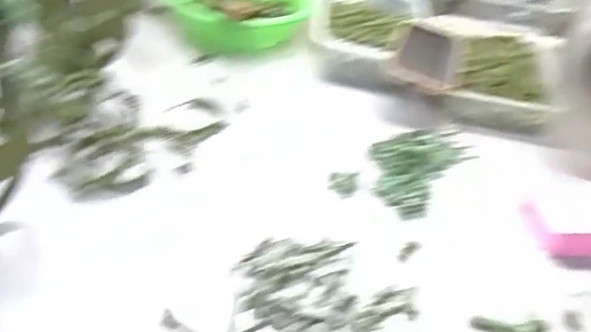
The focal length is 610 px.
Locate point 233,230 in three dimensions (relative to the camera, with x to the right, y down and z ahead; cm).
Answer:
(-5.4, 5.6, 52.9)

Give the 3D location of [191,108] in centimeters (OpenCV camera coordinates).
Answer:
(-11.3, -6.3, 66.0)

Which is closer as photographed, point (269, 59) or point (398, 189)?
point (398, 189)

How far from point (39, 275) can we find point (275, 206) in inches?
8.15

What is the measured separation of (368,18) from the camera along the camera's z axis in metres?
0.836

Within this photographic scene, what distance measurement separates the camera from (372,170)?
2.028 ft

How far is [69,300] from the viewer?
0.450m

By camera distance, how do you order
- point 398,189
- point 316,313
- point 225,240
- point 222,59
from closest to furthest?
1. point 316,313
2. point 225,240
3. point 398,189
4. point 222,59

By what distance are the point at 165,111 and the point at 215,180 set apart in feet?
0.374

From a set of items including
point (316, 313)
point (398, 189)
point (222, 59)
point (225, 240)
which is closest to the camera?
point (316, 313)

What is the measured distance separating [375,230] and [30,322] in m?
0.291

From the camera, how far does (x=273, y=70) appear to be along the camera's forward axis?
29.65 inches

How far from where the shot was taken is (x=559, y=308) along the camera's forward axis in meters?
0.502

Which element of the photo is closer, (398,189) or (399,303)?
(399,303)

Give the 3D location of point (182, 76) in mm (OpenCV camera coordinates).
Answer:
(-130, -103, 695)

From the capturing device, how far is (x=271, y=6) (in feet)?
2.777

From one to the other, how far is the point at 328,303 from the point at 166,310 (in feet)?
0.399

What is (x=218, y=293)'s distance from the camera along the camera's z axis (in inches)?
18.42

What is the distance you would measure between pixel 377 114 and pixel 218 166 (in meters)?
0.219

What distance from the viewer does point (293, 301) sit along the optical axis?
1.535 ft

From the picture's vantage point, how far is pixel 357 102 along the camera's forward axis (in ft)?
2.379

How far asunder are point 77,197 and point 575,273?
1.462ft

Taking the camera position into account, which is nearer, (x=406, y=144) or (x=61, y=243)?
(x=61, y=243)
